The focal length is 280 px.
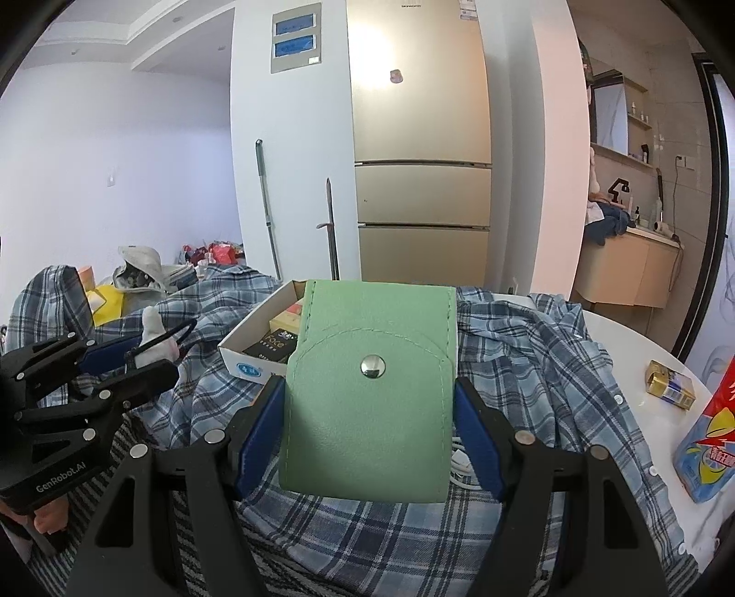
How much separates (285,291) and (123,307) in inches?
12.73

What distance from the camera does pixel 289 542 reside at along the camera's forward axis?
0.438 ft

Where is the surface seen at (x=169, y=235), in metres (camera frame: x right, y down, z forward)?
(-2.097, -0.754, 2.404)

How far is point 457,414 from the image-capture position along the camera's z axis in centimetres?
10.2

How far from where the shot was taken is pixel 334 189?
1.527 m

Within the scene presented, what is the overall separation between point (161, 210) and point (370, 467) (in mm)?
3186

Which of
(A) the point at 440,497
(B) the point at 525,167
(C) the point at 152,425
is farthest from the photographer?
(B) the point at 525,167

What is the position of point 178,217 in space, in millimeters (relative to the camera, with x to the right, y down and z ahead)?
(-2043, -968, 2456)

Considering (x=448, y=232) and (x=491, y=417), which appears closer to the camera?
(x=491, y=417)

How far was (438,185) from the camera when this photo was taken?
0.958 metres

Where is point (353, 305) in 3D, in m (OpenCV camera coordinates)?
(-0.005, 0.000, 0.124)

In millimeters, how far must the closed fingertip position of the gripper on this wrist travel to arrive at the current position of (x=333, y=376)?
25

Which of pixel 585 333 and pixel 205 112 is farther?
pixel 205 112

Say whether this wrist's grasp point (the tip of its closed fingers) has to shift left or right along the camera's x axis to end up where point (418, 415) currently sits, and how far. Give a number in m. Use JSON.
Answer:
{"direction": "right", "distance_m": 0.019}

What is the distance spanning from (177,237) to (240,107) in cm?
178.1

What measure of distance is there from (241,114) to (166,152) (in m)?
1.515

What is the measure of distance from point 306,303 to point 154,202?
3084 millimetres

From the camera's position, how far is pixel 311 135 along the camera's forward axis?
1392 millimetres

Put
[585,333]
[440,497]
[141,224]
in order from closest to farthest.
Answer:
[440,497] → [585,333] → [141,224]

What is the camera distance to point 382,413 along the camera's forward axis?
0.338 ft

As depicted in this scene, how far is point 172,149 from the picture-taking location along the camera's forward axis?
6.964ft

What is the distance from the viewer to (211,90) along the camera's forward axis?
2271 mm

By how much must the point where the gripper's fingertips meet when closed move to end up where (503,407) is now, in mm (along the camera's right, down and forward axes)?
(131, 61, 109)

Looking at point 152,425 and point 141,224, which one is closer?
point 152,425

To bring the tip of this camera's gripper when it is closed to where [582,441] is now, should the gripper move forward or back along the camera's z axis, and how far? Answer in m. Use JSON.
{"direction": "forward", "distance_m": 0.035}

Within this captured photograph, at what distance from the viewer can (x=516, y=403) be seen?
23.5 centimetres

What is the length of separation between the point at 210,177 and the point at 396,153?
2.840m
